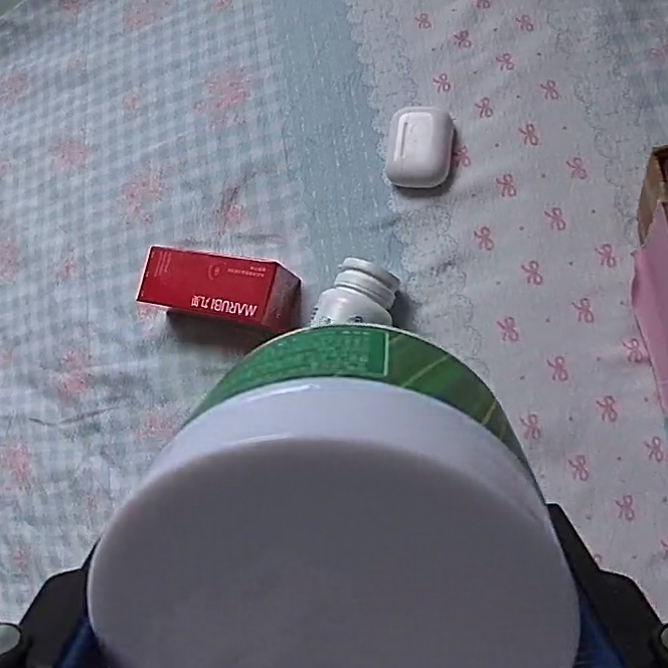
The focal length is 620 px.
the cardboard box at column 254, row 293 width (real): 1.7 inches
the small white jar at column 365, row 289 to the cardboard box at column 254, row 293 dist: 2.9 inches
